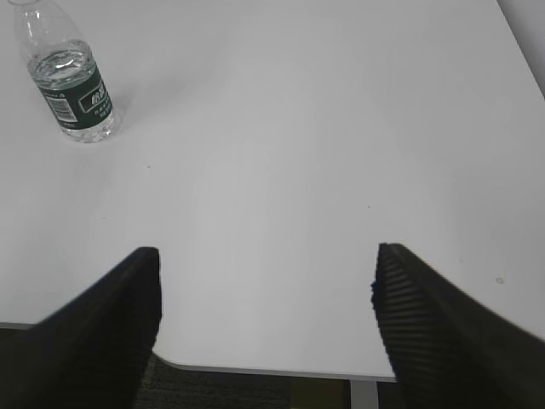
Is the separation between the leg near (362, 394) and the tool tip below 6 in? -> no
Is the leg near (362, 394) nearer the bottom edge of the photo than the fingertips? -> yes
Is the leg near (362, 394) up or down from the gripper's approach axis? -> down
